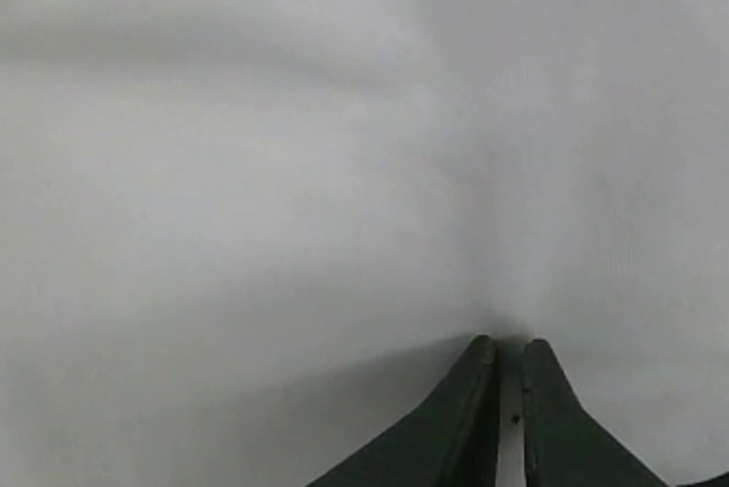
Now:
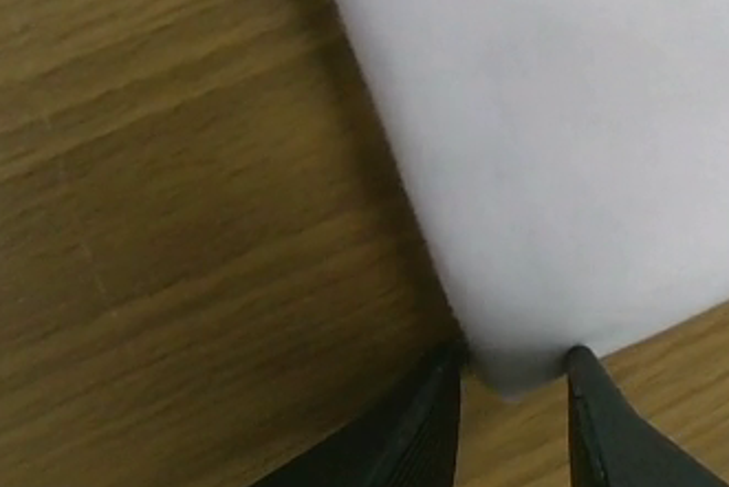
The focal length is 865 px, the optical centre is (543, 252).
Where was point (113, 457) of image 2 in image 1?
out of view
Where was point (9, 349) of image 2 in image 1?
out of view
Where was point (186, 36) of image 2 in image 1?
out of view
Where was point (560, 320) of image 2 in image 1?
out of view
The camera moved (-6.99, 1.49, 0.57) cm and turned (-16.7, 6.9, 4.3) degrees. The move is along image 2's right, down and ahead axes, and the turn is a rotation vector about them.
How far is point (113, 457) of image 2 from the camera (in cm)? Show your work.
Same point in image 1: out of view, so can't triangulate
Estimated depth ~ 13.2 cm
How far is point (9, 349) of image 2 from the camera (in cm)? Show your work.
Same point in image 1: out of view, so can't triangulate
Estimated depth ~ 11.7 cm
